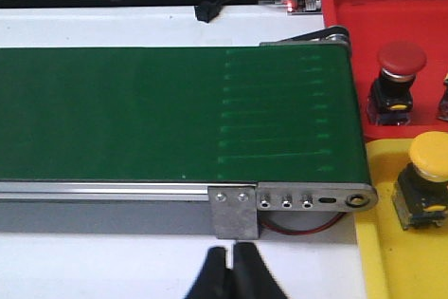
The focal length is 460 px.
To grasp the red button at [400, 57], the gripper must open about 3.6 cm.
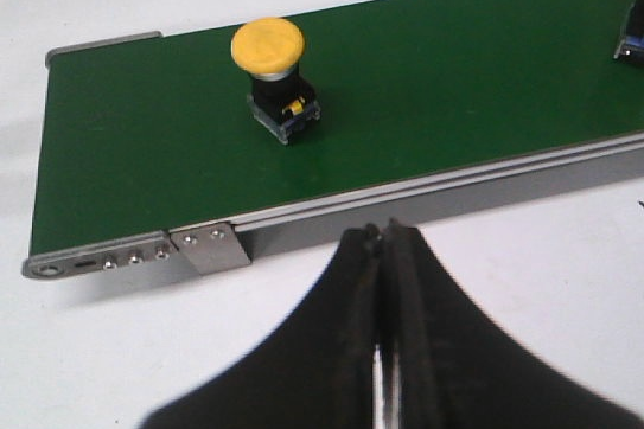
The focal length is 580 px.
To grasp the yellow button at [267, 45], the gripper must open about 3.8 cm.
